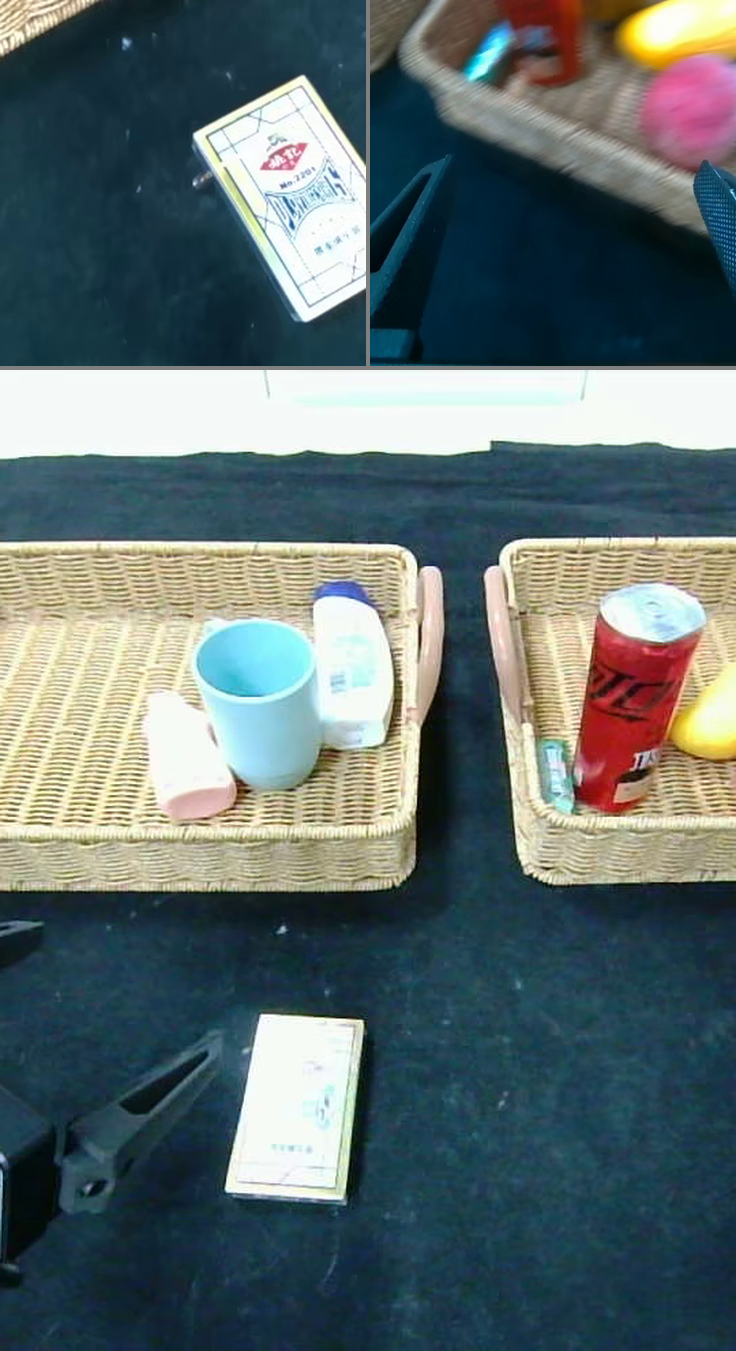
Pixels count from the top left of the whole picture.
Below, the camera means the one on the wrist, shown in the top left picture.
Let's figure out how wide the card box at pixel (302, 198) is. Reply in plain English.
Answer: It measures about 6.1 cm.
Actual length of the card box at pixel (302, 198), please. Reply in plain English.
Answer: That's around 9.6 cm.
